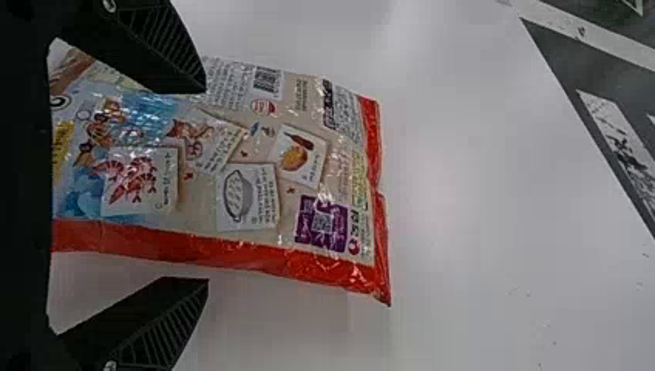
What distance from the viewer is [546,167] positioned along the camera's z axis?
0.370 meters

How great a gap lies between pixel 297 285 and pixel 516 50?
513 mm

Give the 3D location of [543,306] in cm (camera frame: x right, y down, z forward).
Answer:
(16.7, 9.7, 26.4)

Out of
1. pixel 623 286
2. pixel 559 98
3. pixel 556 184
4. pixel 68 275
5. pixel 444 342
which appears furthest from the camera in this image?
pixel 559 98

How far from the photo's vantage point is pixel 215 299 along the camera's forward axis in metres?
0.191

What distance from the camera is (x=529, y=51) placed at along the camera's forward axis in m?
0.528

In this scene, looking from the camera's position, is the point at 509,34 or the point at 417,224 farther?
the point at 509,34

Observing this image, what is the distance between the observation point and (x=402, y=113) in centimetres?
33.9

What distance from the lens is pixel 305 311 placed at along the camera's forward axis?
203 mm

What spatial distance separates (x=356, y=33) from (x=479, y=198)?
23.4cm

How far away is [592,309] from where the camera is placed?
0.279 m

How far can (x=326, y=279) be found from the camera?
0.178m

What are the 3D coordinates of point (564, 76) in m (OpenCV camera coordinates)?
(1.722, -0.800, 2.471)

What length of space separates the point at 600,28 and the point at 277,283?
4579 mm

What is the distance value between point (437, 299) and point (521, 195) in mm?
161

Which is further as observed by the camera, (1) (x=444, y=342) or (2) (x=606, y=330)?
(2) (x=606, y=330)

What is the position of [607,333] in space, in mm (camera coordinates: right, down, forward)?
(223, 121, 270)

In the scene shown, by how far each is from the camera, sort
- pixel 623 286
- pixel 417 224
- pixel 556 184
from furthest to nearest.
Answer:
pixel 556 184 > pixel 623 286 > pixel 417 224

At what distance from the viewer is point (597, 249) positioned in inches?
12.69

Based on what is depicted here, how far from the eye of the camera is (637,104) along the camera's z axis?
2.641 meters

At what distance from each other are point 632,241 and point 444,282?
0.253m

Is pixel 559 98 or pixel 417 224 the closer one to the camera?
pixel 417 224

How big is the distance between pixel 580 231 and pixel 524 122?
0.472 feet
